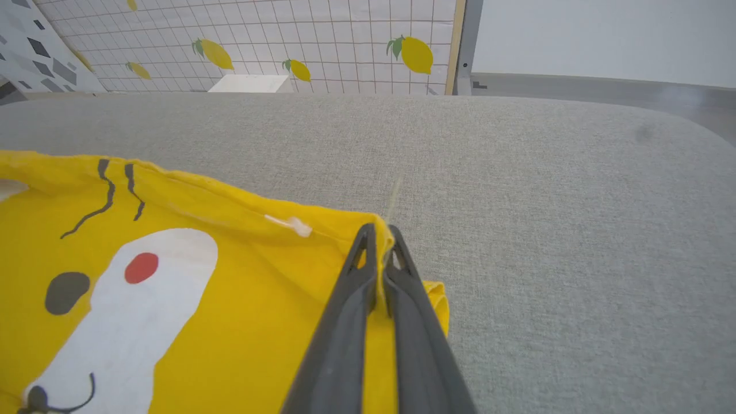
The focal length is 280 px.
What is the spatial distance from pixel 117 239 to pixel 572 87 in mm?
1130

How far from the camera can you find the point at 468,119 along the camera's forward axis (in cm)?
28.0

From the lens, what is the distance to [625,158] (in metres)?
0.231

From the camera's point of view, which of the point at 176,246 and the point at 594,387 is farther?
the point at 176,246

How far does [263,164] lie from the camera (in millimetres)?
244

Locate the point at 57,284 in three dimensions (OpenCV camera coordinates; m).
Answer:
(-0.207, 0.053, 0.179)

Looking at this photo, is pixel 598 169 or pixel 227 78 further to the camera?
pixel 227 78

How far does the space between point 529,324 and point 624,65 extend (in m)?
1.026

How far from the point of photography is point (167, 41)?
83.7 cm

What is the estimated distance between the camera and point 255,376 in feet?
0.464

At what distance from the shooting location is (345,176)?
0.228m

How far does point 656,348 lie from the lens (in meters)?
0.139

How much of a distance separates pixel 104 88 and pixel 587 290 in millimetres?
1521

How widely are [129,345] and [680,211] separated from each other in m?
0.368

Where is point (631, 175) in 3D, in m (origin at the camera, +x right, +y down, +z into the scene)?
(0.206, -0.023, 0.217)

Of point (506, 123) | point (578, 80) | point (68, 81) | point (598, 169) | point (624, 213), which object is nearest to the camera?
point (624, 213)

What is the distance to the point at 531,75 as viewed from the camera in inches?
34.28

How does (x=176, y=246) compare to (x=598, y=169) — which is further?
(x=598, y=169)

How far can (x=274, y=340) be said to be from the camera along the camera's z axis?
0.496 ft

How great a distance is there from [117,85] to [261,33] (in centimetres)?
70.3

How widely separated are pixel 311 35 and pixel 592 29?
0.756 metres

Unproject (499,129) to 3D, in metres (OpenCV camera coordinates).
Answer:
(0.123, -0.071, 0.265)

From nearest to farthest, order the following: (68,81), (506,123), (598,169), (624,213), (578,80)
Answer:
(624,213), (598,169), (506,123), (578,80), (68,81)
